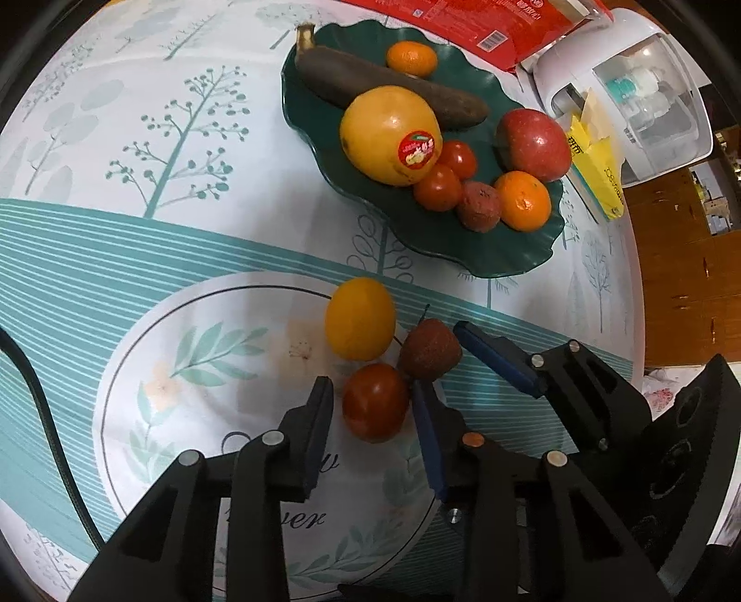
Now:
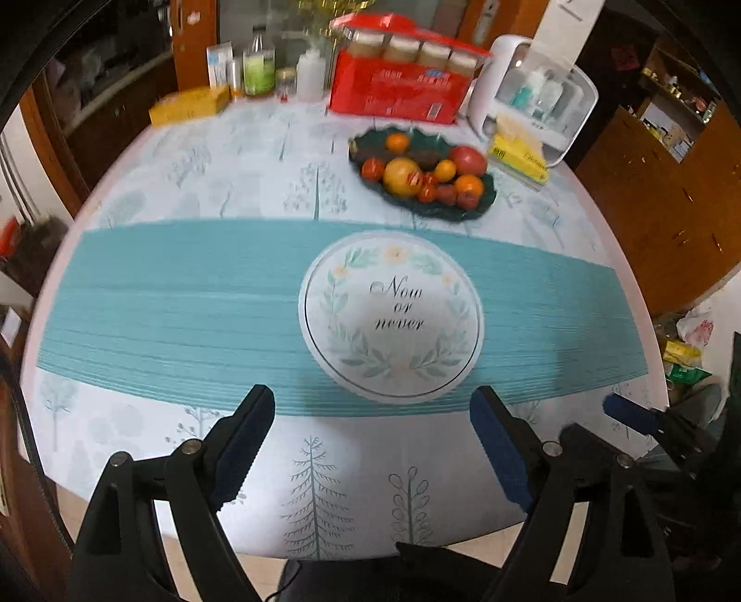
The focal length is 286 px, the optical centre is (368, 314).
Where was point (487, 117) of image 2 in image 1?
[568, 87]
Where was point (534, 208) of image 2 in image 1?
[589, 252]
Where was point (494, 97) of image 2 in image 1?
[592, 69]
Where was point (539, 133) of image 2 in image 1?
[628, 146]
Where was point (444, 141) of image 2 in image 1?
[501, 89]
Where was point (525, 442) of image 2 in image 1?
on the gripper
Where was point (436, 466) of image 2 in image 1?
out of view
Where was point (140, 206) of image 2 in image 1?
out of view
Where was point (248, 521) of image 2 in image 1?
out of view
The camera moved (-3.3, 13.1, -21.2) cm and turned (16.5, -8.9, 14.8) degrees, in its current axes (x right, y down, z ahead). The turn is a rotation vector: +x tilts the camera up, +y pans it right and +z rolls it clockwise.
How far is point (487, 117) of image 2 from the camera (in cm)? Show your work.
Match in image 1: (568, 87)
Lens distortion: too large to triangulate
Depth ~ 48.3 cm
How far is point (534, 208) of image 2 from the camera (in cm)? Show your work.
Match in image 1: (589, 252)
Lens distortion: too large to triangulate
Depth ~ 44.9 cm
